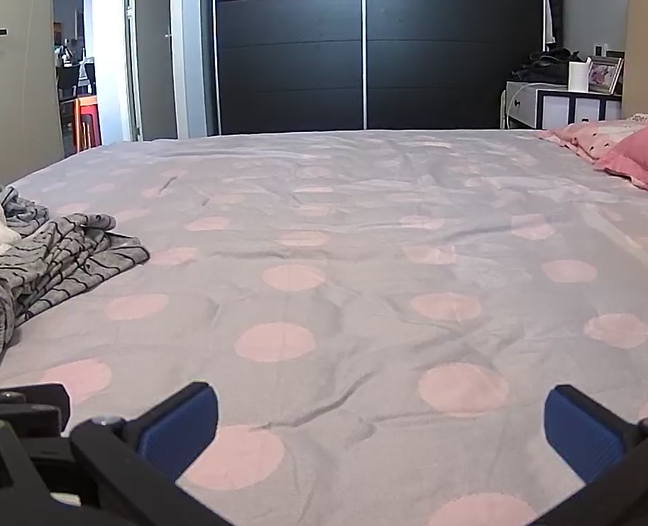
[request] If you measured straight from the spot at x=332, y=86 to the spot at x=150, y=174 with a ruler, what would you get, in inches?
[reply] I get 60.0 in.
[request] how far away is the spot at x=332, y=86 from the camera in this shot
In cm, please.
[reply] Maybe 251.4 cm.
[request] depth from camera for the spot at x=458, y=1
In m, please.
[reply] Roughly 2.299 m from the viewpoint.
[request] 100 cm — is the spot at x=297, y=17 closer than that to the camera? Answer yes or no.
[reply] no
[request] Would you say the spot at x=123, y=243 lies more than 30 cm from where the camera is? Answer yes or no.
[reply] yes
